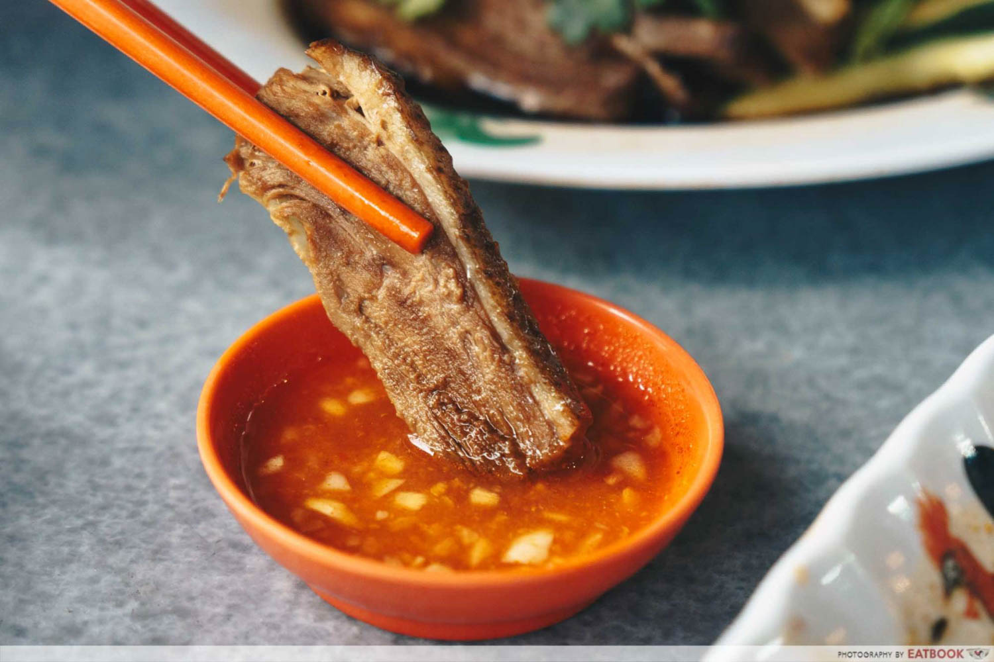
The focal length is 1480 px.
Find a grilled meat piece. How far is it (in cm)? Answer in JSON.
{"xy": [419, 297], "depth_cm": 23.7}
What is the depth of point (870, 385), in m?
0.294
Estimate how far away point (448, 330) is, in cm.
23.6
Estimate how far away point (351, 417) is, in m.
0.252
